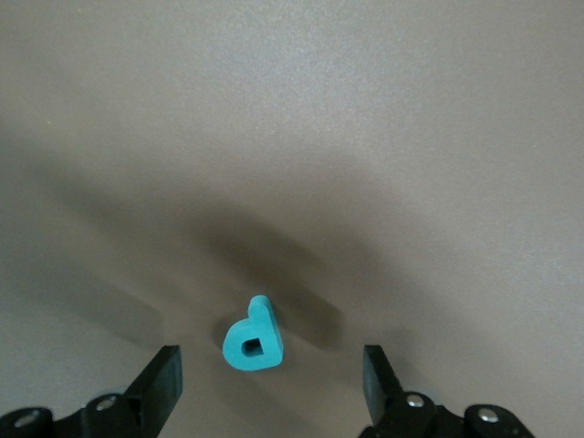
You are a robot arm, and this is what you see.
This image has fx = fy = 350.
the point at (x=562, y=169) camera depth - 14.4 cm
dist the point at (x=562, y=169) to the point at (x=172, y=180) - 16.1 cm
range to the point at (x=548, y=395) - 17.0 cm
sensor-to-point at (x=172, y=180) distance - 14.6 cm
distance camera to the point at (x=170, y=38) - 13.3 cm
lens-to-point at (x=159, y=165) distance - 14.5 cm
